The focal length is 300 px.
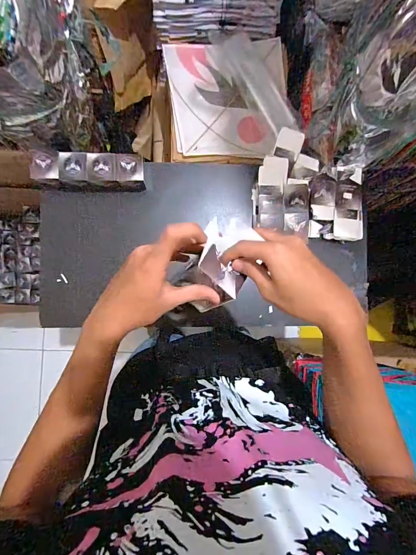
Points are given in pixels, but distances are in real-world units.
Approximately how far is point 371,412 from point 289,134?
2.036 feet

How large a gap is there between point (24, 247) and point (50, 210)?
794mm

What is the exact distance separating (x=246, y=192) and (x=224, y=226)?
0.10 meters

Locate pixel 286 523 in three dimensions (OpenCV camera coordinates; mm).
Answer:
(51, 162, 198)

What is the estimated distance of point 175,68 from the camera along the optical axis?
850 mm

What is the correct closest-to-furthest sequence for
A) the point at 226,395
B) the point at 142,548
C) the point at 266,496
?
the point at 142,548, the point at 266,496, the point at 226,395

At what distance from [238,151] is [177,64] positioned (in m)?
0.29

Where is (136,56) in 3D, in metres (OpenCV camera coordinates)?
(-0.248, -0.764, 1.043)

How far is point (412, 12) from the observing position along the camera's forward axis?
49.7 centimetres

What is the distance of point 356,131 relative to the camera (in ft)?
2.19

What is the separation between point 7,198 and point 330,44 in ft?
4.23

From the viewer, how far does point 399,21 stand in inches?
20.42

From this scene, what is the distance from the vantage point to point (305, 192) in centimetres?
71.7

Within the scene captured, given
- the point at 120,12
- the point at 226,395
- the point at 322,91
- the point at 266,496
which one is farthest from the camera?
the point at 120,12

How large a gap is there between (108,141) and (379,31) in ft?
3.28

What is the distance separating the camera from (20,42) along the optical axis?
429 millimetres

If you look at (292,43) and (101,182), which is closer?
(101,182)

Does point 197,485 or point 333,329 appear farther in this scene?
point 333,329

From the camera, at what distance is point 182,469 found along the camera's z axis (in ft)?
0.79

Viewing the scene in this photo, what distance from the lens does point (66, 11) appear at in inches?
22.12

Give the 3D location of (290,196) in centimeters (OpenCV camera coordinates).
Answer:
(19.7, -19.2, 71.7)

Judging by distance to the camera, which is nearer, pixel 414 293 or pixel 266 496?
pixel 266 496

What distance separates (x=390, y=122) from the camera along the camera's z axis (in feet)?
1.99
